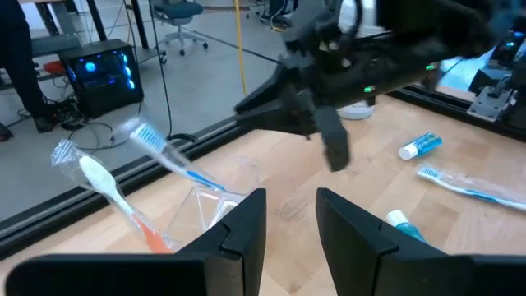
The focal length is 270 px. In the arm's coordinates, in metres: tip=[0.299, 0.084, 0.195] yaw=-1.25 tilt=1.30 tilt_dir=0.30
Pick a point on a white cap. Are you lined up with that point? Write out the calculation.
White cap: pixel (397, 218)
Spot straight below the gripper: below the picture
Offset right in the picture ≈ 0.167 m
Offset up in the picture ≈ 0.142 m
Picture right, in the arm's axes = (cos(yaw), sin(yaw)) = (cos(-1.25), sin(-1.25)) = (0.315, -0.949)
Picture up, in the arm's axes = (-sin(yaw), cos(yaw)) = (0.949, 0.315)
Move = offset right * picture right + offset up * picture up = 0.167 * (0.315, -0.949) + 0.142 * (0.949, 0.315) = (0.187, -0.114) m
Target = tip + move = (0.299, 0.084) + (0.187, -0.114) = (0.486, -0.030) m
Distance to move = sqrt(0.187^2 + (-0.114)^2) = 0.219 m
Lined up (within 0.02 m)? 0.219 >= 0.02, so no
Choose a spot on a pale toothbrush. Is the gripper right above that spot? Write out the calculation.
Pale toothbrush: pixel (426, 173)
Spot straight below the gripper: below the picture
Offset right in the picture ≈ 0.259 m
Offset up in the picture ≈ 0.245 m
Picture right, in the arm's axes = (cos(yaw), sin(yaw)) = (cos(-1.25), sin(-1.25)) = (0.315, -0.949)
Picture up, in the arm's axes = (-sin(yaw), cos(yaw)) = (0.949, 0.315)
Move = offset right * picture right + offset up * picture up = 0.259 * (0.315, -0.949) + 0.245 * (0.949, 0.315) = (0.314, -0.169) m
Target = tip + move = (0.299, 0.084) + (0.314, -0.169) = (0.613, -0.085) m
Distance to move = sqrt(0.314^2 + (-0.169)^2) = 0.357 m
Lined up (within 0.02 m)? 0.357 >= 0.02, so no
